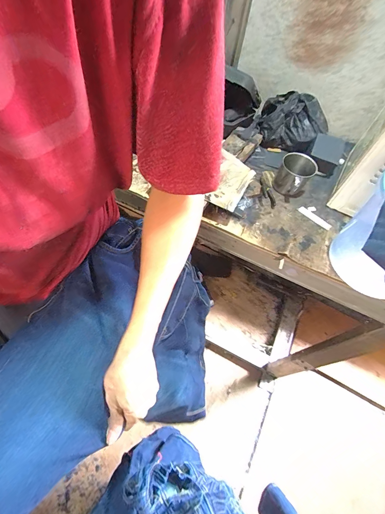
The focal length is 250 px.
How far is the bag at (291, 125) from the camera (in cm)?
72.3
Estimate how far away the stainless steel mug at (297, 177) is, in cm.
63.0
